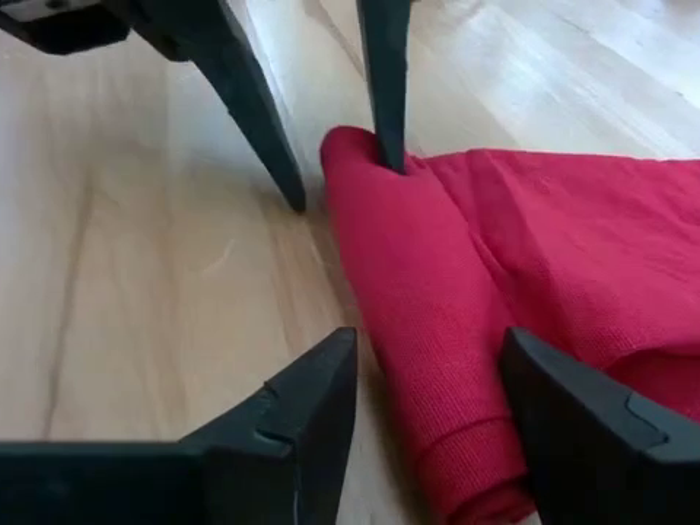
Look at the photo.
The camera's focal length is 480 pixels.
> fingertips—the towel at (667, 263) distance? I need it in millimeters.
86 millimeters
